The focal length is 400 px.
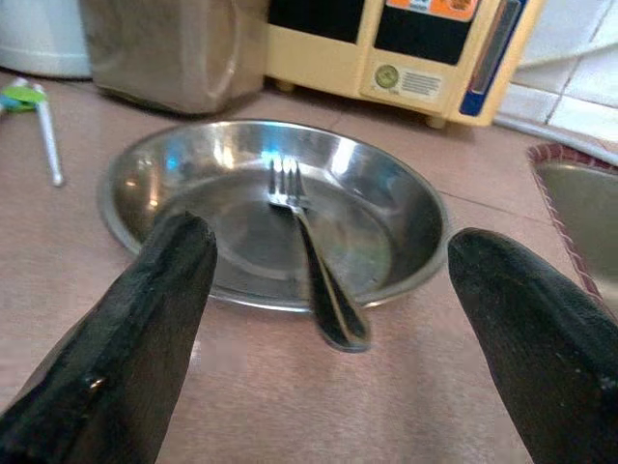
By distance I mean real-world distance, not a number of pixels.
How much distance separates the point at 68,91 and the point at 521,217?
1.169 feet

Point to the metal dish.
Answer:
(174,164)

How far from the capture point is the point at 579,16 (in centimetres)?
40.7

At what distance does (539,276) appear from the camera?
7.3 cm

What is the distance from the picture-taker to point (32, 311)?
0.14m

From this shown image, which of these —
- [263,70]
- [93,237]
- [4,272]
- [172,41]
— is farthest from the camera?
[263,70]

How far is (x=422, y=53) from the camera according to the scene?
1.044 feet

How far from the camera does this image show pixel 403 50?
0.32 m

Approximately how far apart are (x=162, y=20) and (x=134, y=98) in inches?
2.64

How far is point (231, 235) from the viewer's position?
0.20 m

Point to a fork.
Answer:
[311, 252]

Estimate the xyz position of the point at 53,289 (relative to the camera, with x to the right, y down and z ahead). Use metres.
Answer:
(-0.103, 0.023, 0.154)

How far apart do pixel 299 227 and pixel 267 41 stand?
0.22 meters

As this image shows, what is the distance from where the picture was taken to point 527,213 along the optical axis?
0.28 m

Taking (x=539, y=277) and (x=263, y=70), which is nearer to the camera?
(x=539, y=277)

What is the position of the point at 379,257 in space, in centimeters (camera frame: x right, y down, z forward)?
(3.5, 1.3, 20.1)

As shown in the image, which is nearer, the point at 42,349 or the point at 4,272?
the point at 42,349

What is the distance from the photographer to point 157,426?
0.233 feet

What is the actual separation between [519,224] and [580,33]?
298mm
